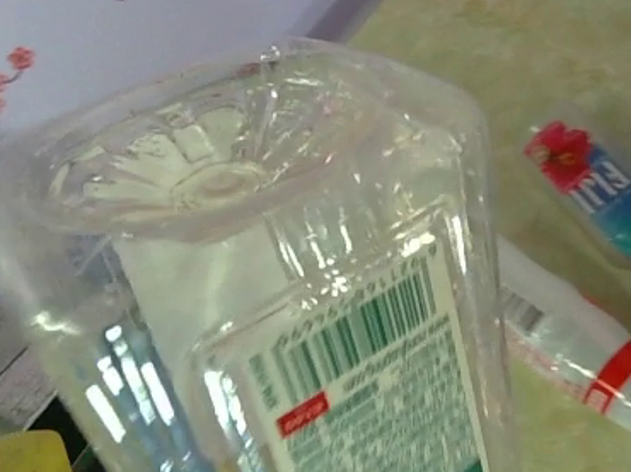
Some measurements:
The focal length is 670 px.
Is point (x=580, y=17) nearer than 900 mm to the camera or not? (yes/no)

Yes.

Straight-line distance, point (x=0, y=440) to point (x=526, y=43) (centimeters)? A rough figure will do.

54 cm.

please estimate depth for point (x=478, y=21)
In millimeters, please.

591 mm.

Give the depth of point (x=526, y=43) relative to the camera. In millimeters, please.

549 mm.

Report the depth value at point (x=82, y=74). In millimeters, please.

645 mm.

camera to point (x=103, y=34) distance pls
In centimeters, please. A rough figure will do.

64 cm.

